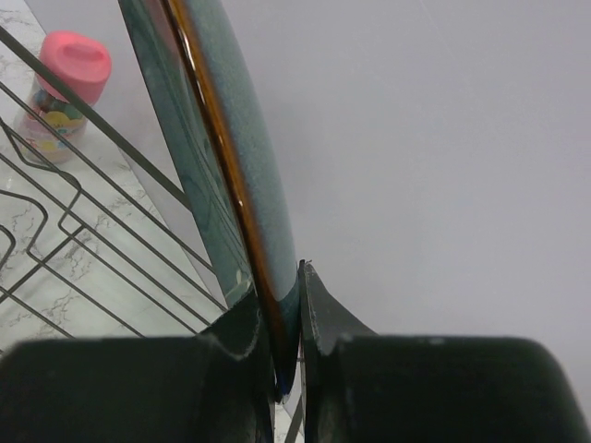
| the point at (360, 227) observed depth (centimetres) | 26.1 |
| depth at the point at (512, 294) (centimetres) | 22.0 |
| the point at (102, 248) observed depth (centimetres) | 32.9 |
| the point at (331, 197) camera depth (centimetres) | 26.5 |
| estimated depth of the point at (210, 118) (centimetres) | 9.4 |
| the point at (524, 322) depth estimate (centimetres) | 22.2 |
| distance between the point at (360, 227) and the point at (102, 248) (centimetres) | 23.4 |
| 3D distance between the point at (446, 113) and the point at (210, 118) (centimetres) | 15.5 |
